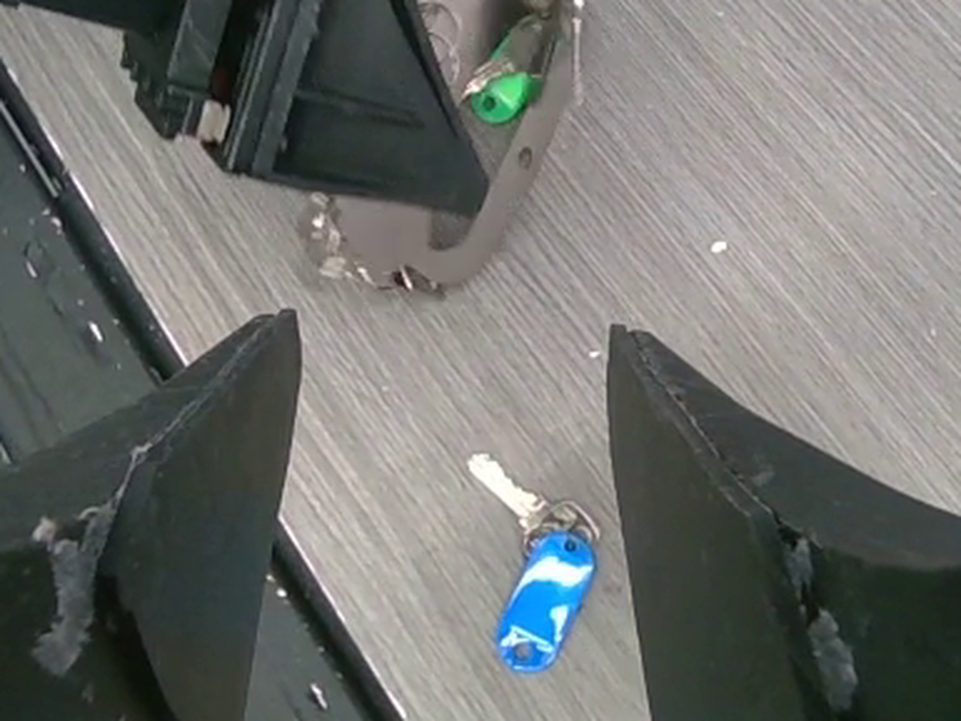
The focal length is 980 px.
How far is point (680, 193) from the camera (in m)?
0.371
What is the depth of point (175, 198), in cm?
38.5
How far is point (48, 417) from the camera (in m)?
0.365
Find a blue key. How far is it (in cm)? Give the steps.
Pixel: (557, 575)
Opposite edges: (518, 669), (574, 533)
Size in the image = √((574 − 518)² + (669 − 533)²) = 147 px
Physical size ≈ 4.9 cm
Depth = focal length × physical size / size in the image = 980 × 4.9 / 147 = 32.7 cm
